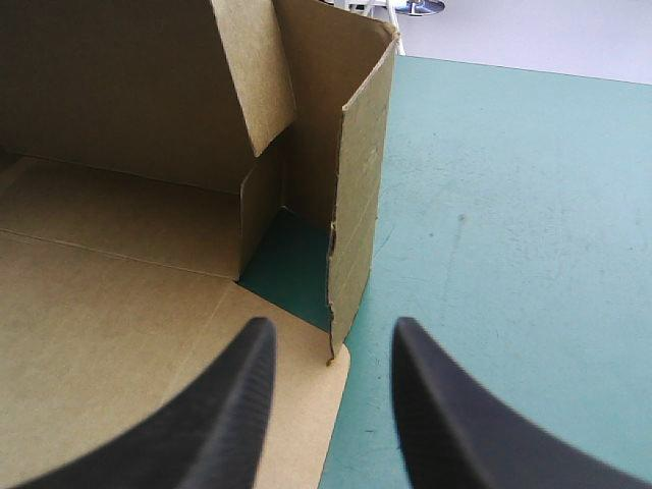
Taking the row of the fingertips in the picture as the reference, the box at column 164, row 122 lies above it.
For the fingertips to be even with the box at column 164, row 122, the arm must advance 27 cm.
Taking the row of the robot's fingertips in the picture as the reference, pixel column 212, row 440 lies below it.
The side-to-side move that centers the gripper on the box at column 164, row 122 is 12 cm to the left.
